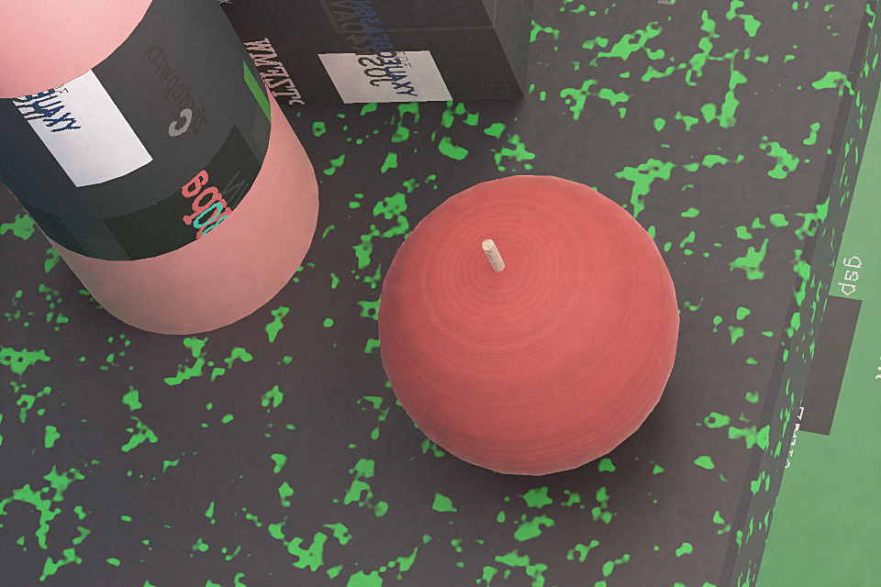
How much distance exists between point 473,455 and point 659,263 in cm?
5.6

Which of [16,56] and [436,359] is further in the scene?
[436,359]

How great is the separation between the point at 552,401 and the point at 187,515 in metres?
0.103

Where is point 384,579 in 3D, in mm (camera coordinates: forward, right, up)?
(674, -12, -62)

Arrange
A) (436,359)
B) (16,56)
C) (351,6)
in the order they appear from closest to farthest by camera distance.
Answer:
(16,56) < (436,359) < (351,6)

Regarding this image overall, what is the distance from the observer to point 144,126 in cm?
63.2

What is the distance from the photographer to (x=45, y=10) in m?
0.587

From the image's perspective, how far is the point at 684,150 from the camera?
2.300 feet

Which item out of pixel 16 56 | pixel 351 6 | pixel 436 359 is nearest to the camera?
pixel 16 56

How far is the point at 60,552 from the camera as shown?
69.5cm

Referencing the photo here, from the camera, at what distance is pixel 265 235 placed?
69.2 centimetres

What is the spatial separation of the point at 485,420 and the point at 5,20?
13.0 centimetres

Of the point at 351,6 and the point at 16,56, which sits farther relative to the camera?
the point at 351,6

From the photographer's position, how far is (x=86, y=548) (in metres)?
0.694

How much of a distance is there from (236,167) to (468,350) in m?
0.072

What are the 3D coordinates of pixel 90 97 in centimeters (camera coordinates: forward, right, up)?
(61.5, -6.9, 3.9)

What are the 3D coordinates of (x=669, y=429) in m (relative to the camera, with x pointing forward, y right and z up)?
(0.673, 0.050, -0.030)

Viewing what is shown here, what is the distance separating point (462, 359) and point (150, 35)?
91 mm

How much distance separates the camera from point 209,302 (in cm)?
69.8

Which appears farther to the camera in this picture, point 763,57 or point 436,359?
point 763,57

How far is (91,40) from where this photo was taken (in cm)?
60.2

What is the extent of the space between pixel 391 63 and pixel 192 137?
0.075 m

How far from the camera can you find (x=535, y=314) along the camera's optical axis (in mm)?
628
